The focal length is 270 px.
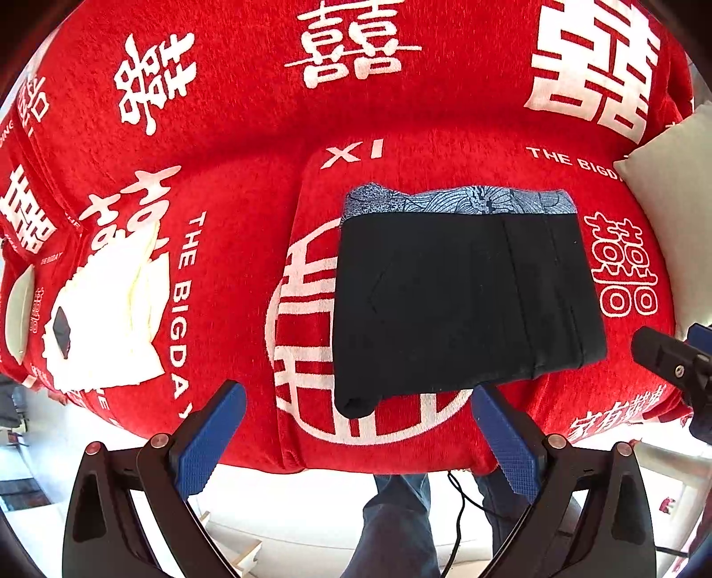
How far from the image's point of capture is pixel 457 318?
0.223 meters

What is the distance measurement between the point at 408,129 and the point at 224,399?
450mm

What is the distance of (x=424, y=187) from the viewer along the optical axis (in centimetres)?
34.1

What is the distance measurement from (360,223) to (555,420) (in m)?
0.328

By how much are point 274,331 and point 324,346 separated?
77 mm

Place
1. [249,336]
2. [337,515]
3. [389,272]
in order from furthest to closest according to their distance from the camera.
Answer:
[337,515], [249,336], [389,272]

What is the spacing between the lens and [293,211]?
395 millimetres

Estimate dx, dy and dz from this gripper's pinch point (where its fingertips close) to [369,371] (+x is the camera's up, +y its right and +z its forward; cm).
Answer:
(-2.3, 1.2, 9.4)

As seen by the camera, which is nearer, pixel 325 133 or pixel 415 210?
pixel 415 210

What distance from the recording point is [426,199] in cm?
23.8

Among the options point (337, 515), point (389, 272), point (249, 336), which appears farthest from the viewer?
point (337, 515)

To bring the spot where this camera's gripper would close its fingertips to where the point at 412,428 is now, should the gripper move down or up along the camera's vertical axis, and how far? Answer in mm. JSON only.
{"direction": "down", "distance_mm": 105}

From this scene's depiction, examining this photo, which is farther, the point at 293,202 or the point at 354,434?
the point at 293,202

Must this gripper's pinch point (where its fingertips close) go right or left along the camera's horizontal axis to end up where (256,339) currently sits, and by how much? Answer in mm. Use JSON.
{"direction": "left", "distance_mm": 125}

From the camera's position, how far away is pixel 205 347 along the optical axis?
12.84 inches

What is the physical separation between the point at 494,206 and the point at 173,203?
1.718ft

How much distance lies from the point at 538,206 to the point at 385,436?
30.1cm

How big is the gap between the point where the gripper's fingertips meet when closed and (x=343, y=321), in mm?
109

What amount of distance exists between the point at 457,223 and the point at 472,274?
52mm

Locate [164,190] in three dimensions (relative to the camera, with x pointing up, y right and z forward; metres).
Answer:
(0.234, -0.398, 0.436)

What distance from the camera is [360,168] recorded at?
0.377 metres

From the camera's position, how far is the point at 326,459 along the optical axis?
308 millimetres

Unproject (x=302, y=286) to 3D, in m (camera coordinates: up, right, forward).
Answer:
(0.019, -0.066, 0.341)

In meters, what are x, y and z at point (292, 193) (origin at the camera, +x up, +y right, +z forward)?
(0.173, -0.100, 0.404)

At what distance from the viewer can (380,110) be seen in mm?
344

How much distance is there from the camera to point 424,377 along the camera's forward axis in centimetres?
21.6
